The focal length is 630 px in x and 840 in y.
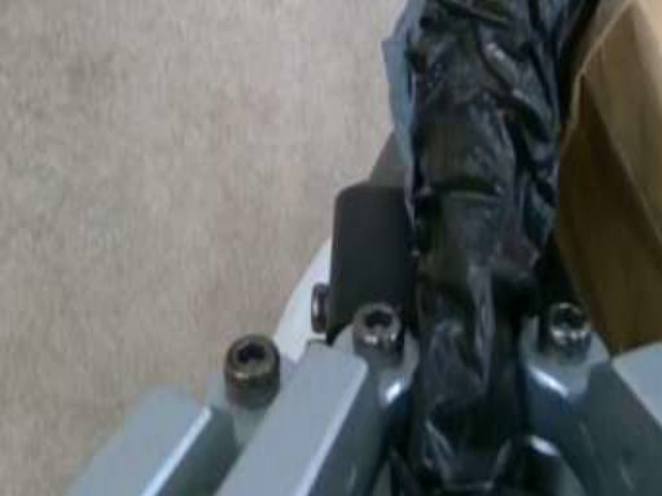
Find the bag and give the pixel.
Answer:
(459, 320)

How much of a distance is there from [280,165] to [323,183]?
38 millimetres

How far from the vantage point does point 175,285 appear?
45.5cm

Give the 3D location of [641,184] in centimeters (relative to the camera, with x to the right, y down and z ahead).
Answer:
(6.4, -1.0, 12.4)

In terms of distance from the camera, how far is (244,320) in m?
0.469

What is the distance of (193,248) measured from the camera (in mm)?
468

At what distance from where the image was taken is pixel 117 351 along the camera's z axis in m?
0.427

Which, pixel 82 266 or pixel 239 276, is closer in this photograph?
pixel 82 266

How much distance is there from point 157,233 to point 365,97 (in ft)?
0.703

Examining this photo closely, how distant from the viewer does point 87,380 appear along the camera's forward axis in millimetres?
416

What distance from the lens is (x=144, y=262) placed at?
1.481 ft

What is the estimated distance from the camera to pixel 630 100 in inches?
4.79

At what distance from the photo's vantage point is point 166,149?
482mm

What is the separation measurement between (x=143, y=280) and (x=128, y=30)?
15.7 cm

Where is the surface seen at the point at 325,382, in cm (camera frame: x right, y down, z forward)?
(-0.1, 1.4, 8.7)

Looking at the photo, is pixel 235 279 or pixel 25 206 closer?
pixel 25 206

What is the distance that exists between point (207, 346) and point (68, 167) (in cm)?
13.5
